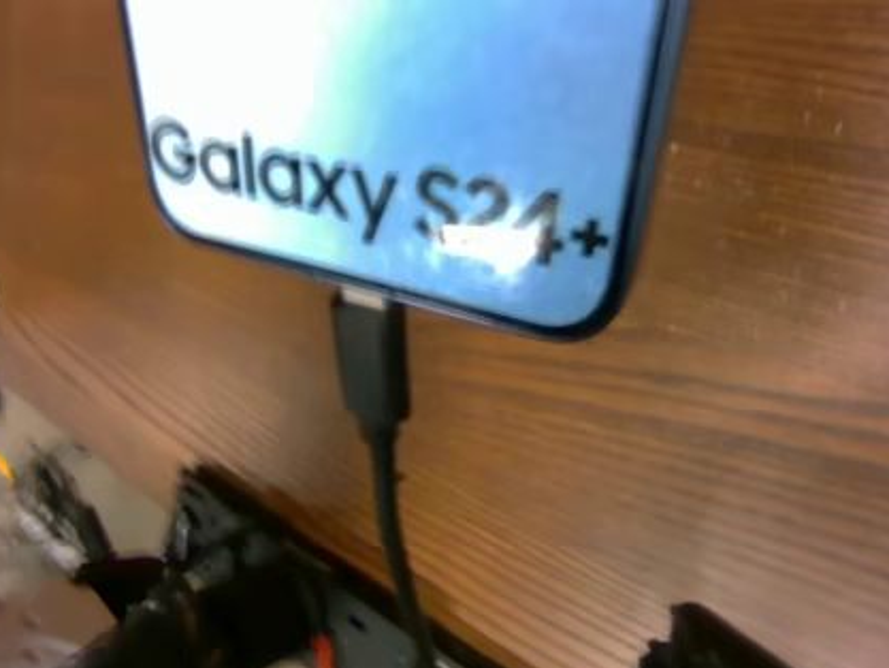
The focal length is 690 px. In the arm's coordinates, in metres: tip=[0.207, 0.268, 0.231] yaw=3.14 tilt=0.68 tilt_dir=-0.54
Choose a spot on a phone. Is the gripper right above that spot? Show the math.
Phone: at (403, 146)
Where the gripper would land: (775, 418)
Error right in the picture ~ -0.001 m
Error up in the picture ~ 0.064 m
Picture right, in the arm's axes = (cos(yaw), sin(yaw)) = (cos(3.14), sin(3.14)) = (-1.000, 0.002)
Picture up, in the arm's axes = (-sin(yaw), cos(yaw)) = (-0.002, -1.000)
Move = error right * picture right + error up * picture up = -0.001 * (-1.000, 0.002) + 0.064 * (-0.002, -1.000) = (0.001, -0.064) m
Target = tip + move = (0.207, 0.268) + (0.001, -0.064) = (0.208, 0.204) m
Length of the move = sqrt(0.001**2 + (-0.064)**2) = 0.064 m
Lined up (within 0.02 m)? 0.064 >= 0.02, so no
